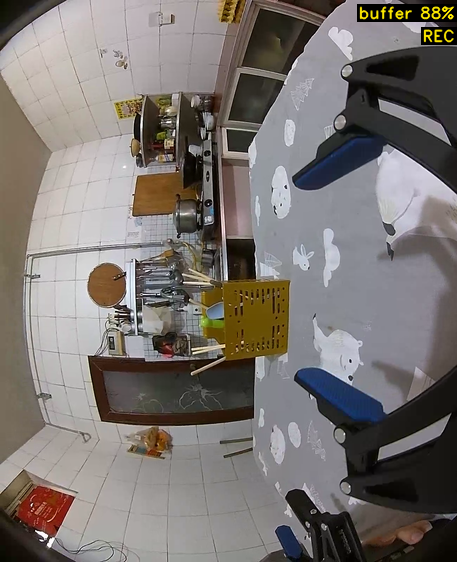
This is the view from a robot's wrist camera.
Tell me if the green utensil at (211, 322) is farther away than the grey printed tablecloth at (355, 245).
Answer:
Yes.
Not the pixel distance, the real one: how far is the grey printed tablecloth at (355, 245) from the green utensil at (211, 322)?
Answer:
27.1 cm.
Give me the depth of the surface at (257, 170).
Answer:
52.5 cm.
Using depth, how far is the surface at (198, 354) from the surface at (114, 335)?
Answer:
70.6 cm.
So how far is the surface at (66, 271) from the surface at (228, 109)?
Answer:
185.6 cm.
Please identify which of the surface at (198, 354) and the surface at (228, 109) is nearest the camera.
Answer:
The surface at (228, 109).
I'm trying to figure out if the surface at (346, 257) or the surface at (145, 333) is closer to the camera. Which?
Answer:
The surface at (346, 257).
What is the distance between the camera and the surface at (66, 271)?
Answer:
153.2 cm.
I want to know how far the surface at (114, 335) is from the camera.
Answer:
151.7 cm.
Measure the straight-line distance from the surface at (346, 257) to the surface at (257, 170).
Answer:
39.9 cm.
